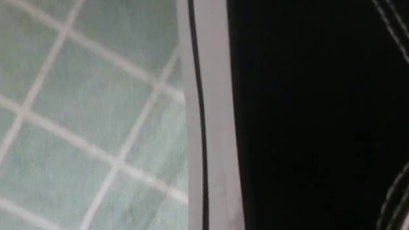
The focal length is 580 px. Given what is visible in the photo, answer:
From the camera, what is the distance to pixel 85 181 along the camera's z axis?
0.26 meters

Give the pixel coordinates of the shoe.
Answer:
(295, 56)

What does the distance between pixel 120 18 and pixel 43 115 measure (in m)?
0.06

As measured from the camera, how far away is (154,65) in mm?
263

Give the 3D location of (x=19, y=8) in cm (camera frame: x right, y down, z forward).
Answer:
(-7.9, -4.6, 24.6)

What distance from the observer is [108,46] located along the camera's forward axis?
0.26 meters

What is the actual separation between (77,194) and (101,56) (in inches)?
2.54

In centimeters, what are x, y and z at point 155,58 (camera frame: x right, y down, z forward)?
(-2.2, -2.6, 26.3)

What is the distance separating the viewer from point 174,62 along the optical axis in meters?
0.27

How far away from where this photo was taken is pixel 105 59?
0.26m

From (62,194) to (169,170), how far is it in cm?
5.1

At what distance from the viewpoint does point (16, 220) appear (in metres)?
0.26

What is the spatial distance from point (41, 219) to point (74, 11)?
9.6 centimetres

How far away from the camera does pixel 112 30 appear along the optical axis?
257mm

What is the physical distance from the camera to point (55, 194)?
0.26m
